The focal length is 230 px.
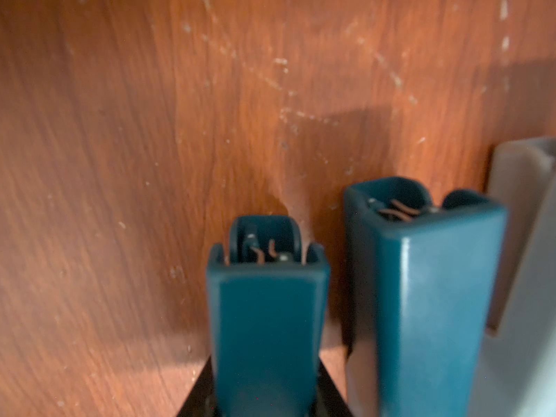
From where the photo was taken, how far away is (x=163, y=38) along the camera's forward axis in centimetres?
6.2

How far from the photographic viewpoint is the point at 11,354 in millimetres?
85

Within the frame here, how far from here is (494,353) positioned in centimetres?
7.9

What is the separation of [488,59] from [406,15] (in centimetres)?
2.9

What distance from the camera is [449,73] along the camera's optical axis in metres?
0.074

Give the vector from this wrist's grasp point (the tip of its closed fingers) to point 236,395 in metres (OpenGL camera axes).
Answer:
(-0.006, 0.005, 0.034)

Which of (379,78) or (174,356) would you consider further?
(174,356)

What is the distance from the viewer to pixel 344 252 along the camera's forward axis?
0.291 ft

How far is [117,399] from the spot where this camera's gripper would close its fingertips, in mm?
71

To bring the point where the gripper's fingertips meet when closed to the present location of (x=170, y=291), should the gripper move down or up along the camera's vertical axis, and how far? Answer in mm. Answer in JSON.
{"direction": "up", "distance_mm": 22}

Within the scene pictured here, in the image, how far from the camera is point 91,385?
94mm

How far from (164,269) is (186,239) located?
14mm

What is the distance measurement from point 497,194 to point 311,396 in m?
0.082

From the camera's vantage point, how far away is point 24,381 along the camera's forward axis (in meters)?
0.090

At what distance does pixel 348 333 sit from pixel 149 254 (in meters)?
0.086

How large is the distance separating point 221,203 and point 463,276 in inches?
2.76

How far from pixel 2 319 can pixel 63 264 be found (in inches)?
1.34

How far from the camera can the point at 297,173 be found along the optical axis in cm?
7.8

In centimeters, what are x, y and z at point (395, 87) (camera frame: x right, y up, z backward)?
(3.6, 3.5, -7.3)

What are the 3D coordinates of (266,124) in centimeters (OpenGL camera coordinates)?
(-0.4, 2.4, -7.2)

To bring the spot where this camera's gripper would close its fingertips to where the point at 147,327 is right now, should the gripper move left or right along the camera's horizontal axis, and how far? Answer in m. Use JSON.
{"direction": "left", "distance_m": 0.047}

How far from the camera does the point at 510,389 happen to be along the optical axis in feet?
0.250

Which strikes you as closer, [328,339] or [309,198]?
[309,198]

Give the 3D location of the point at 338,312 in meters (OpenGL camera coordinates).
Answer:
(0.025, -0.040, -0.097)
